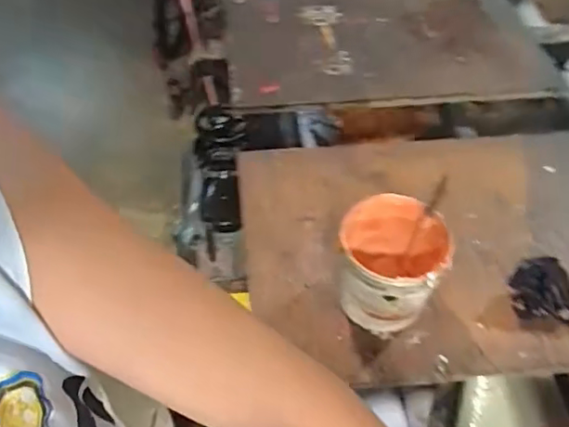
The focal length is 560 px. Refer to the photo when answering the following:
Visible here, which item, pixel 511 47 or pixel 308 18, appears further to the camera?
pixel 308 18

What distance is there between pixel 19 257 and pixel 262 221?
2.271 feet

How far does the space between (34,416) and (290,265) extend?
0.543 meters

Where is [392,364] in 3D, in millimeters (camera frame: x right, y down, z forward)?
(130, 182, 683)

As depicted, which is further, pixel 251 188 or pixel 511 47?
pixel 511 47

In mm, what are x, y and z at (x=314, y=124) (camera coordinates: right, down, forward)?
(102, -307, 1952)

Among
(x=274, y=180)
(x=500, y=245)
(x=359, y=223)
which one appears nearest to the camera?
(x=359, y=223)

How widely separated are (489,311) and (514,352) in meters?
0.058

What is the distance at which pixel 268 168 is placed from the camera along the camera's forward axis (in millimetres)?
896

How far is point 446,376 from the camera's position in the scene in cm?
67.6

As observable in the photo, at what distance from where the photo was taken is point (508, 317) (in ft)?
2.349

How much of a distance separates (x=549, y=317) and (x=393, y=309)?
8.52 inches

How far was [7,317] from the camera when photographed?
23.1cm

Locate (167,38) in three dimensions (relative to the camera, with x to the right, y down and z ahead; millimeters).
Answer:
(-481, -719, 2295)

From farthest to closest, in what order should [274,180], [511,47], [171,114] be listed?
[171,114] > [511,47] > [274,180]

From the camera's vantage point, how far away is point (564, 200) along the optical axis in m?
0.868

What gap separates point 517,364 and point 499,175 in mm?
308

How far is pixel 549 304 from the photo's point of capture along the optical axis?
2.361ft

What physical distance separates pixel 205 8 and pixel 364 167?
1.310 metres

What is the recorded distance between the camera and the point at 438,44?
1122 millimetres

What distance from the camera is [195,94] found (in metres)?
2.216

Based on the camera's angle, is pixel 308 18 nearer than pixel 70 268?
No

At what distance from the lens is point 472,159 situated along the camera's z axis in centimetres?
88.5
